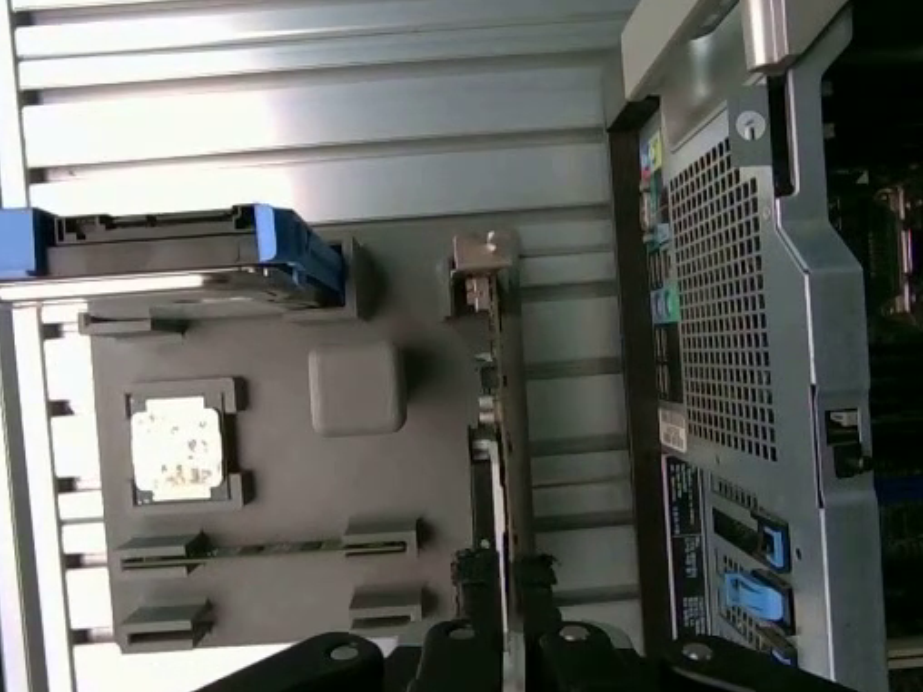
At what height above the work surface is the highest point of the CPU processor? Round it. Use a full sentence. Measured up from the work surface, the highest point of the CPU processor is at 1 inch.
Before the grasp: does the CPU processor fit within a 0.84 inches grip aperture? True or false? false
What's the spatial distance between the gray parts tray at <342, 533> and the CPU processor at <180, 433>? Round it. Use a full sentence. The estimated distance from the CPU processor at <180, 433> to the gray parts tray at <342, 533> is 4 inches.
